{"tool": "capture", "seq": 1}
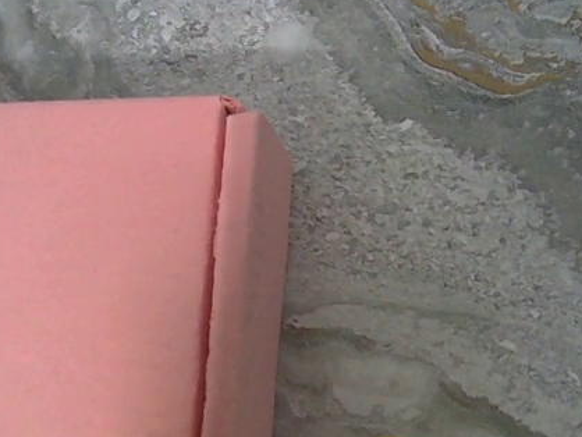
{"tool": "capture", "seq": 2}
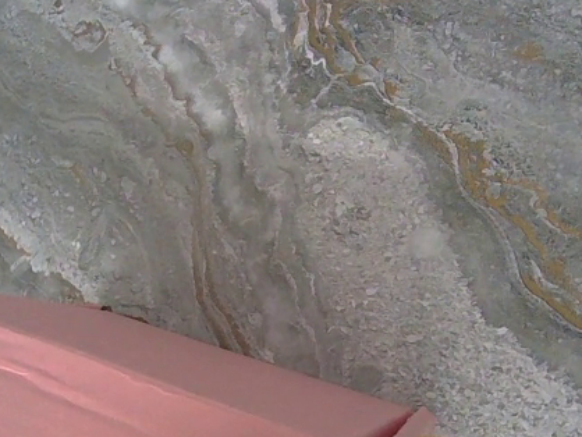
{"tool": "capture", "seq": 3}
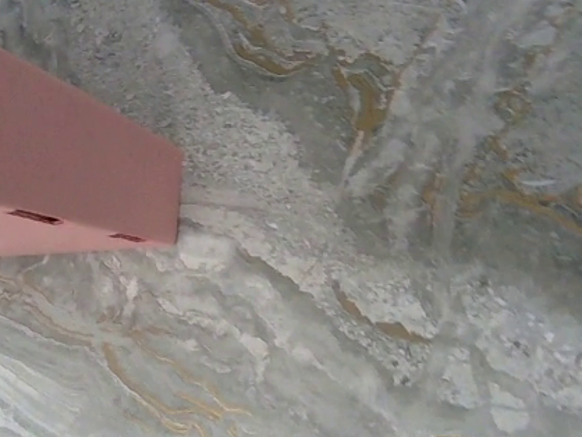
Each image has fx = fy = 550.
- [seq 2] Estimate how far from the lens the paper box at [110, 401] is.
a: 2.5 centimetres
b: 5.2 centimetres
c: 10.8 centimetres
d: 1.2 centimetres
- c
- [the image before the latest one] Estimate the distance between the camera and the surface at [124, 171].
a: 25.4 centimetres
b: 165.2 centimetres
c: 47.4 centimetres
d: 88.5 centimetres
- a
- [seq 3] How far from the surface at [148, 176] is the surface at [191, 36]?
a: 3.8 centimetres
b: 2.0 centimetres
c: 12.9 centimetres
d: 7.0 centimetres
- d
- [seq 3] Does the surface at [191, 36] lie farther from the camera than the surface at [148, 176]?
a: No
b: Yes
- b
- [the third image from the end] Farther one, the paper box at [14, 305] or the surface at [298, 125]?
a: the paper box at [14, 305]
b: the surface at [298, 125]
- b
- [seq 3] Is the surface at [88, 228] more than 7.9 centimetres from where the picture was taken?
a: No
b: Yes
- b
